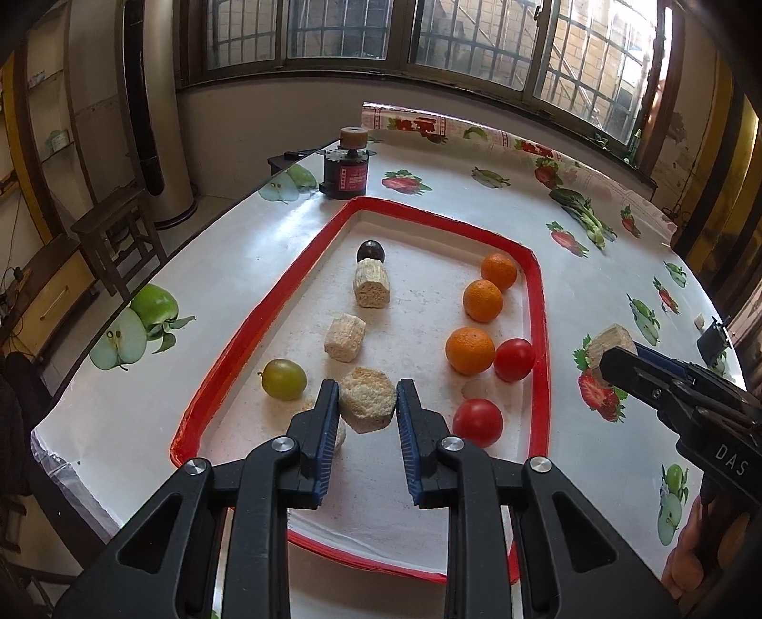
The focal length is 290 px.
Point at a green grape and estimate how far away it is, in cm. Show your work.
Pixel: (284, 379)
Edge pixels: (261, 371), (305, 387)
Size in the image = sqrt((305 - 261)^2 + (387 - 371)^2) = 47 px
Real size ≈ 2.9 cm
Depth = focal length * real size / size in the image = 290 * 2.9 / 47 = 17.9 cm
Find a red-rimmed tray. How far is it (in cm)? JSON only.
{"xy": [536, 305], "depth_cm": 23.2}
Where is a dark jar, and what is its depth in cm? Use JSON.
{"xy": [345, 169], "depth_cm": 32.8}
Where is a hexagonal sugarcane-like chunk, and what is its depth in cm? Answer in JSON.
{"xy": [367, 399], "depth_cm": 11.2}
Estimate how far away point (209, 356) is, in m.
0.194
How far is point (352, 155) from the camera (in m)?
0.330
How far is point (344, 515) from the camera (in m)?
0.136
